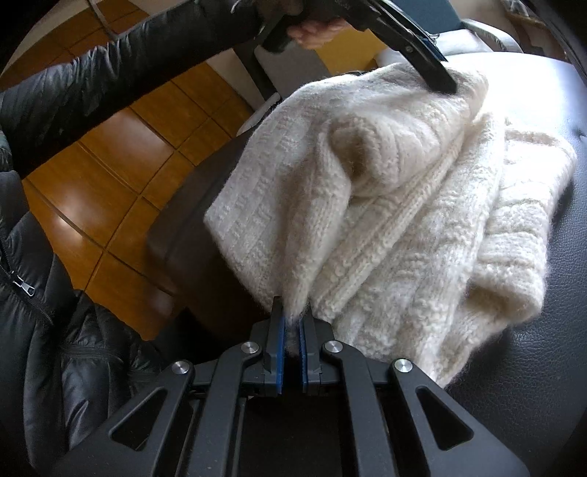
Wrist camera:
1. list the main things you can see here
cream knit, black grippers, black puffer jacket, dark padded surface, brown tiled floor
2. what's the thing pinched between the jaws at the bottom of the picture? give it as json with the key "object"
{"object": "cream knitted fabric"}
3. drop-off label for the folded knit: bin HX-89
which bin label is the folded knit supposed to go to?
it should go to bin HX-89.
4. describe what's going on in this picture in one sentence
a gripper in the foreground pinches a folded cream knit on a black surface while a person in a black puffer jacket reaches in with another gripper.
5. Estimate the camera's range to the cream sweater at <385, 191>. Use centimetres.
11.3 cm
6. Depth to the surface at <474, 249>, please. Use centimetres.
8.9 cm
